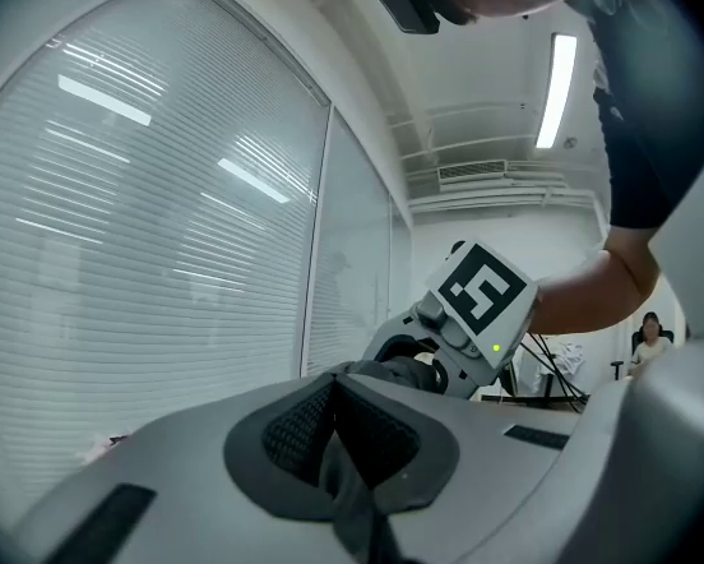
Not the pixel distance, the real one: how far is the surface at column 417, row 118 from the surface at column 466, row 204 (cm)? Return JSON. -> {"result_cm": 134.0}
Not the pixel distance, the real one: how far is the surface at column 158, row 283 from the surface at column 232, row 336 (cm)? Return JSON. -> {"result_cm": 25.3}
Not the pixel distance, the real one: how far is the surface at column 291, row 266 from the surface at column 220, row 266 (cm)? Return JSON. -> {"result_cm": 28.2}
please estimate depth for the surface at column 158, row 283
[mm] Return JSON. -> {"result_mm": 319}
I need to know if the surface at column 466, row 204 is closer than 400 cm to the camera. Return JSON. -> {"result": true}
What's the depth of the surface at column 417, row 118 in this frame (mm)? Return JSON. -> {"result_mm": 1855}
